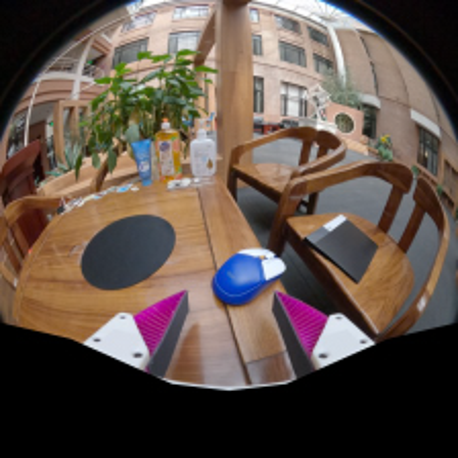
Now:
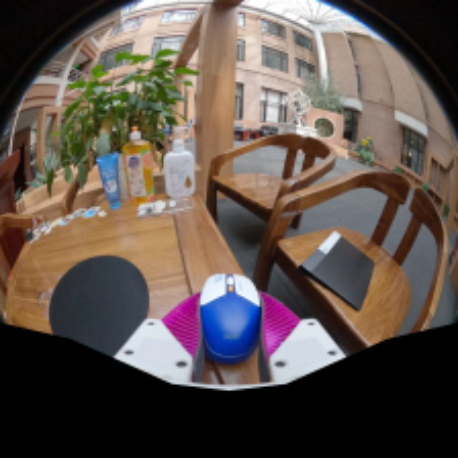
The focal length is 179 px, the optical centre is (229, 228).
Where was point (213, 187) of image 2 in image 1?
[233, 174]
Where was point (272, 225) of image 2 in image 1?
[282, 204]
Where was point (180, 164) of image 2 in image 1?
[204, 149]
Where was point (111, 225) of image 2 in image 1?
[143, 196]
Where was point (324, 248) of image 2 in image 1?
[328, 226]
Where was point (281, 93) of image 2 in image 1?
[300, 87]
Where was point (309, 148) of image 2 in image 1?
[322, 140]
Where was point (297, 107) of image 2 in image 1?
[317, 102]
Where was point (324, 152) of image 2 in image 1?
[335, 144]
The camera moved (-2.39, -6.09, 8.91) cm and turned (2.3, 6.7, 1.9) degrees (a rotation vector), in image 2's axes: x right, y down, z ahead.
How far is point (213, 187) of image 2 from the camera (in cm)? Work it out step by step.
In image 1: (233, 174)
Lens distortion: small
With the camera's turn undone = (233, 174) rotated by (-2.3, -6.7, -1.9) degrees = (210, 182)
Disparity in y = 182 - 187 = -5 px, too small to triangulate
Depth ≈ 118.2 cm
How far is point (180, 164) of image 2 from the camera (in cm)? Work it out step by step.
In image 1: (204, 149)
Lens distortion: too large to triangulate
Depth ≈ 44.1 cm
